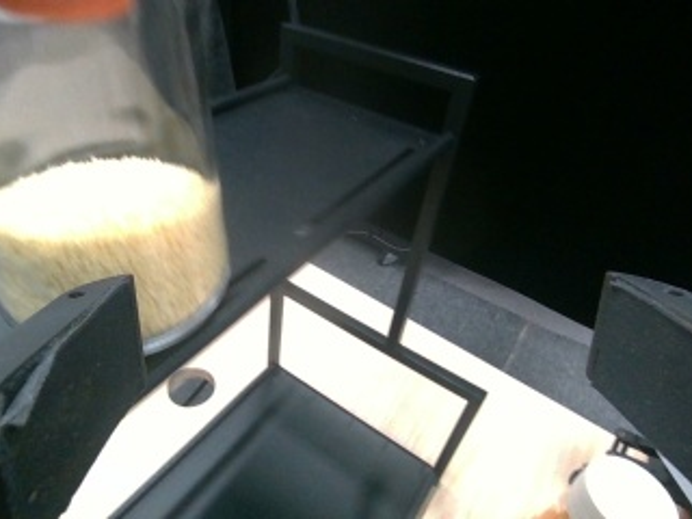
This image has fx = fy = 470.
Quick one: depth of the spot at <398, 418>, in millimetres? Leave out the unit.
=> 455
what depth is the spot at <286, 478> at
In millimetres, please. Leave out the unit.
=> 387
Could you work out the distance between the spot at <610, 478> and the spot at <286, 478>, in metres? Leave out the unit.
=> 0.236
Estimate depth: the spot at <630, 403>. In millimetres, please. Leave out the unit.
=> 88
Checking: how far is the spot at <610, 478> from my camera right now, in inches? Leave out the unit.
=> 11.8
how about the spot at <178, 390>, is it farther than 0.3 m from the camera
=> yep
